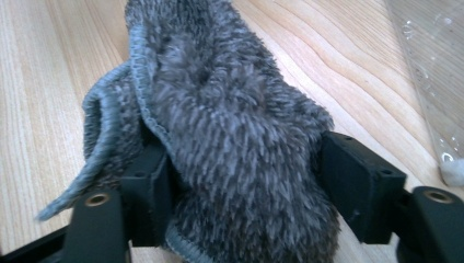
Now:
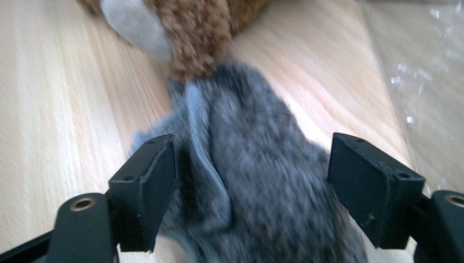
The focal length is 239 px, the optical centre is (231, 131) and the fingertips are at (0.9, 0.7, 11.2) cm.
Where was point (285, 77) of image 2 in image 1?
[269, 22]
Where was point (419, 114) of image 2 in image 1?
[432, 56]
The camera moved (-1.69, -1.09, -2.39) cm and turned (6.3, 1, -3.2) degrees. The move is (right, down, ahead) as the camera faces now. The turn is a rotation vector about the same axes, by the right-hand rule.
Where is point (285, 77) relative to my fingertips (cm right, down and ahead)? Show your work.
Same point in image 1: (269, 22)
Lens distortion: small
Without the rotation = (269, 22) rotated by (-6.3, -1, 3.2) degrees = (268, 55)
Parallax in y = 55 − 77 = -22 px
Pixels from centre = 55 − 131 = -76 px
Depth = (focal length × move down − pixels from centre × move ahead) ÷ parallax = (239 × (-1.09) − (-76) × (-2.39)) ÷ (-22) = (-260.51 − 181.64) ÷ (-22) = -442.15 ÷ (-22) = 20.1 cm
Right of the camera = (x − centre x) × depth ÷ focal length = (285 − 231) × 20.1 ÷ 239 = 4.5 cm
Down from the camera = (y − centre y) × depth ÷ focal length = (77 − 131) × 20.1 ÷ 239 = -4.5 cm
From the fingertips = (right, down, depth) − fingertips = (4.5, -4.5, 20.1) − (0.9, 0.7, 11.2) = (3.6, -5.2, 8.9) cm
Would the fingertips close on that exact spot? no
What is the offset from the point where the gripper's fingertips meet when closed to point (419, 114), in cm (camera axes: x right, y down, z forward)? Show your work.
Same point in image 1: (432, 56)
Lens distortion: small
Without the rotation = (432, 56) rotated by (-6.3, -1, 3.2) degrees = (423, 95)
Parallax in y = 95 − 114 = -19 px
Pixels from centre = 95 − 131 = -36 px
Depth = (focal length × move down − pixels from centre × move ahead) ÷ parallax = (239 × (-1.09) − (-36) × (-2.39)) ÷ (-19) = (-260.51 − 86.04) ÷ (-19) = -346.55 ÷ (-19) = 18.2 cm
Right of the camera ≈ 14.5 cm
Down from the camera ≈ -1.3 cm
From the fingertips = (right, down, depth) − fingertips = (14.5, -1.3, 18.2) − (0.9, 0.7, 11.2) = (13.6, -2.0, 7.0) cm
Would the fingertips close on that exact spot? no
